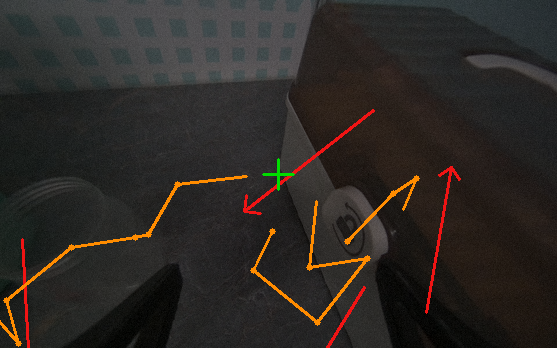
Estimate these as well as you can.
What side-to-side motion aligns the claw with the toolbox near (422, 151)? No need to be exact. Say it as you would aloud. Right: eight centimetres.
